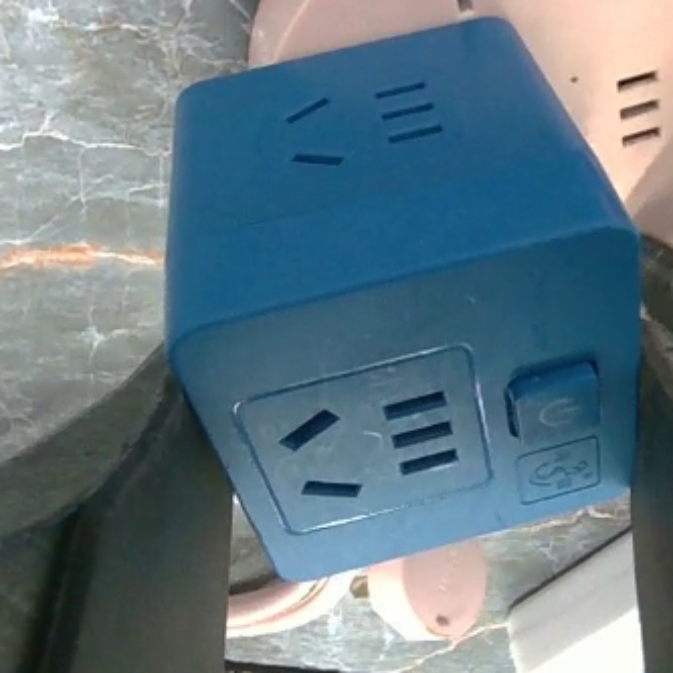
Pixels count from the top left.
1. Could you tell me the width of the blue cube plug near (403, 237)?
0.057m
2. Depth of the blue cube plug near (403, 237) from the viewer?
0.106m
